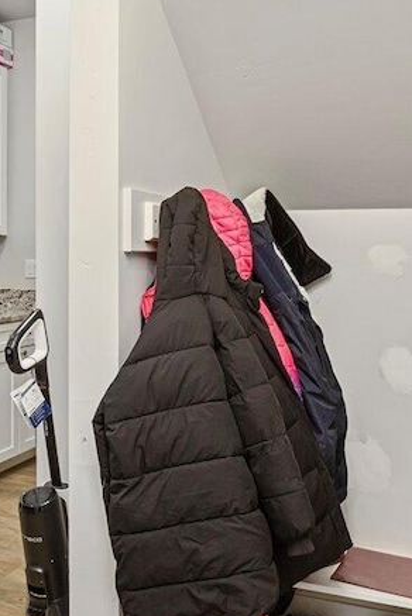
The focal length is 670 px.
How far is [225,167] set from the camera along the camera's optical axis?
79.6 inches

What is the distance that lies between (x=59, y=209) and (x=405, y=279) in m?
1.05

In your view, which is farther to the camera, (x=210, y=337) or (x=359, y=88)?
(x=359, y=88)

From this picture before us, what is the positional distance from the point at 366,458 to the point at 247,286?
34.3 inches

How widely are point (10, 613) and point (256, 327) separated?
1437 mm

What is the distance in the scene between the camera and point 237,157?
1.98m

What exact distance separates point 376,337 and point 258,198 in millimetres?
565

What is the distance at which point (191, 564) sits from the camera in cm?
125

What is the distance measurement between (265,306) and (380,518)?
32.8 inches

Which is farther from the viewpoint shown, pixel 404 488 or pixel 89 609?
pixel 404 488

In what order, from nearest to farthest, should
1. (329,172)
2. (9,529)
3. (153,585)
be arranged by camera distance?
(153,585)
(329,172)
(9,529)

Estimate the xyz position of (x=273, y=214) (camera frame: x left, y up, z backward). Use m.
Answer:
(-0.20, 0.29, -2.02)

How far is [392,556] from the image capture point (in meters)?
2.12

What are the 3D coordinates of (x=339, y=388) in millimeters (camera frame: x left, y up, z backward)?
(-396, -231, -2034)

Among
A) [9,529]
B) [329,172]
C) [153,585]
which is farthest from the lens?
[9,529]

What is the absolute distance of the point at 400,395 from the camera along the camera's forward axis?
209 cm

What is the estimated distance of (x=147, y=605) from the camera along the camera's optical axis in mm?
1268

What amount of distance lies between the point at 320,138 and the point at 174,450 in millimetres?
1017

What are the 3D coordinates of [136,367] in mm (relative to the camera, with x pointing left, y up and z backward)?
(136, -110, -1295)

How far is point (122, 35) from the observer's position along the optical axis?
4.41ft

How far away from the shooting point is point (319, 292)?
214cm

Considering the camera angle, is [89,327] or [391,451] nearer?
[89,327]

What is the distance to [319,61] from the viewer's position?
163 cm
